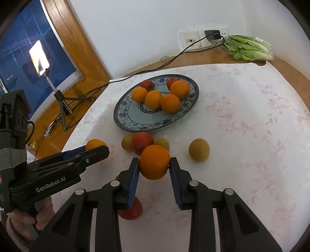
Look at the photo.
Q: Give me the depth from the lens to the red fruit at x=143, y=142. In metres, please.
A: Approximately 0.153 metres.
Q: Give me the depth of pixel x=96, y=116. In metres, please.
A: Approximately 0.298 metres.
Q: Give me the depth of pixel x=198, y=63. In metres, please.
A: Approximately 0.319 metres.
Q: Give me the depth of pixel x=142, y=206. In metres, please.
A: Approximately 0.111 metres.
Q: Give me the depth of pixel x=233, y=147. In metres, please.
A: Approximately 0.130 metres.
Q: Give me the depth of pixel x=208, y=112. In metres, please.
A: Approximately 0.179 metres.
